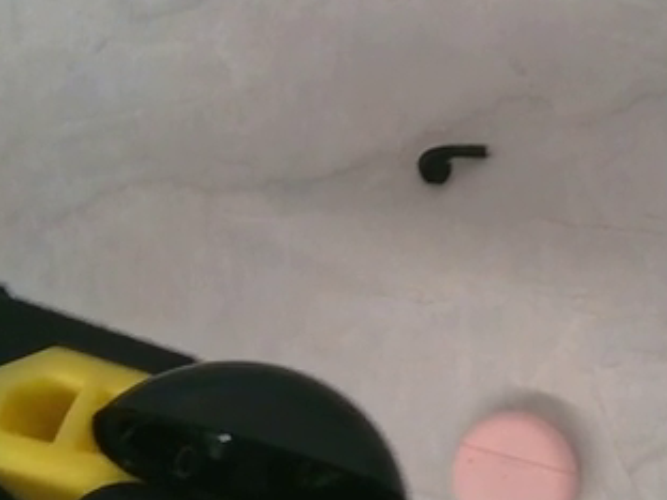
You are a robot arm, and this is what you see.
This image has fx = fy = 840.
1. How far is the spot at x=285, y=248 to the spot at x=430, y=163? Give it in metres. Roughly is fine. Leave out the unit.
0.08
2. How far is the spot at x=467, y=259 to the spot at x=373, y=263? Give it in metres. Roughly is fine. Leave out the unit.
0.05
3. How far is the spot at x=665, y=447 to the spot at x=388, y=436? Give it in metres. Roughly is fine. Leave out the unit.
0.12
4. Find out if the spot at x=285, y=248 is farther than 0.7 m from the camera
(yes/no)
No
5. Checking: how far is the spot at x=467, y=259 from my camera right now? Give it in metres. Roughly is fine. Leave out the unit.
0.36
6. Range to the spot at x=135, y=353? Give it in metres. Roughly is fine. Leave out the unit.
0.14
